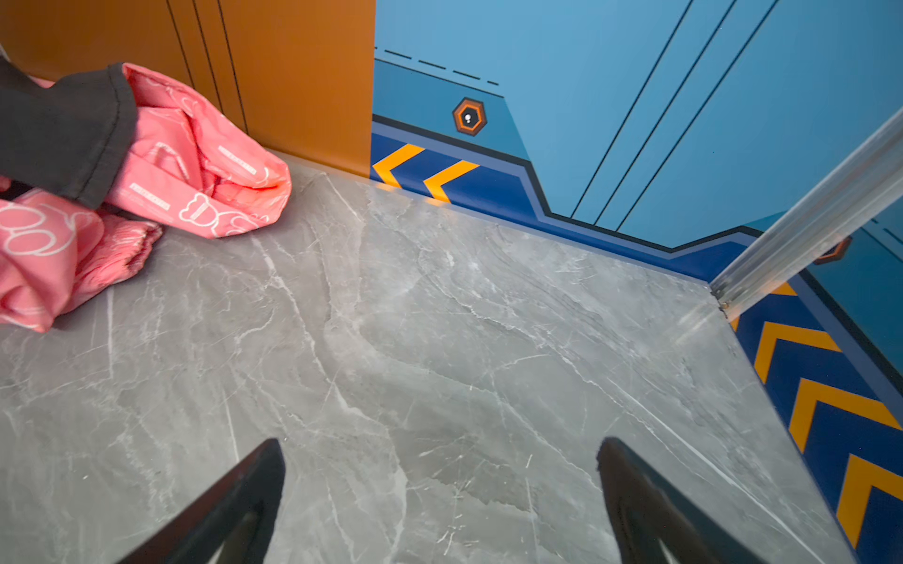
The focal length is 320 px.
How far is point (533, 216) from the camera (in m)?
0.502
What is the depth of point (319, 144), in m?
0.499
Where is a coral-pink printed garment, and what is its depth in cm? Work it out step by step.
Pixel: (202, 181)
Edge pixels: (171, 225), (214, 107)
Apparent size = √((214 − 171)² + (225 − 107)²) = 126 px
Actual size ≈ 12.9 cm
Distance from the camera = focal length × actual size / apparent size = 320 × 12.9 / 126 = 32.8 cm
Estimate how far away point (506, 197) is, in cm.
49.2
